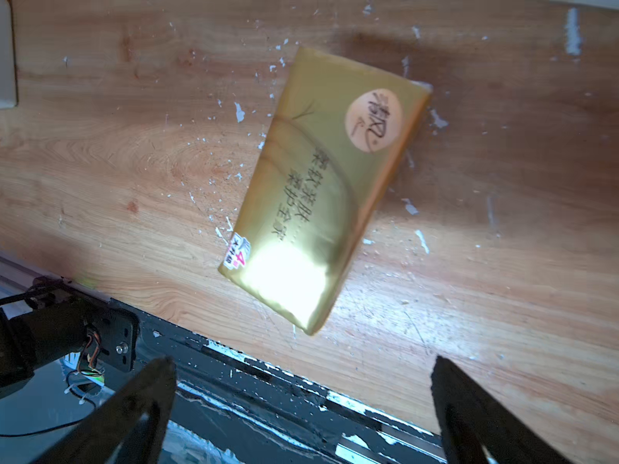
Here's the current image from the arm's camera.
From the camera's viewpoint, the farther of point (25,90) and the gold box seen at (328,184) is point (25,90).
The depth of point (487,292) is 20.2 centimetres.
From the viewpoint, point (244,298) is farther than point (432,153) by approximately 6.8 centimetres.
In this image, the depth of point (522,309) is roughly 19.6 centimetres.
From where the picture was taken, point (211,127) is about 26.6 centimetres away.
